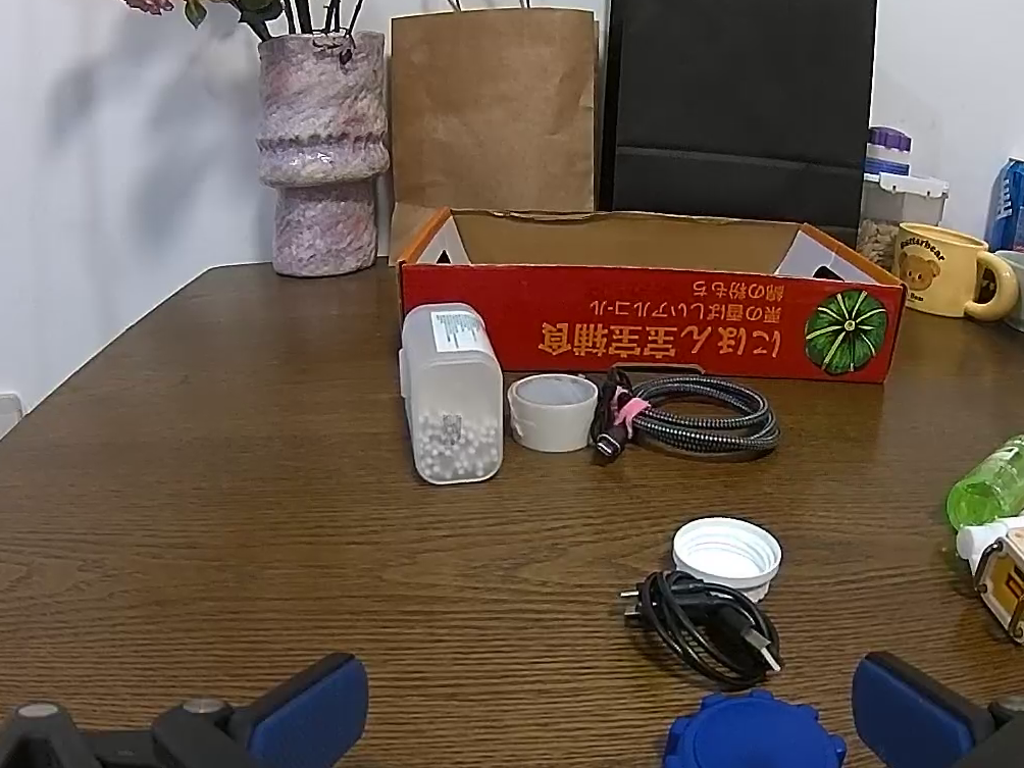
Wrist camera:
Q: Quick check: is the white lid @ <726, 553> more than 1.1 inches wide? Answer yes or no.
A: Yes
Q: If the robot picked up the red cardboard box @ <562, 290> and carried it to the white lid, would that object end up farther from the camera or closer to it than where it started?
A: closer
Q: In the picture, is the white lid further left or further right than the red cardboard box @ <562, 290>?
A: right
